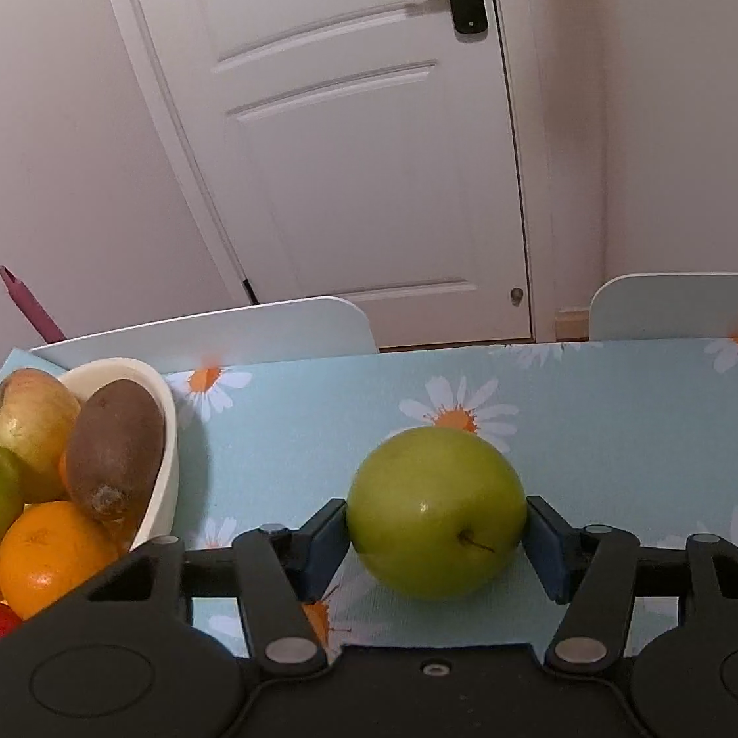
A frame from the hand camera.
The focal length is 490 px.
From the image, the width of the green apple at pixel <437, 505> is estimated at 5.0 cm.
Comparing how far the blotchy yellow apple at pixel <32, 413> and the green apple at pixel <437, 505> are from the camera, the nearer is the green apple.
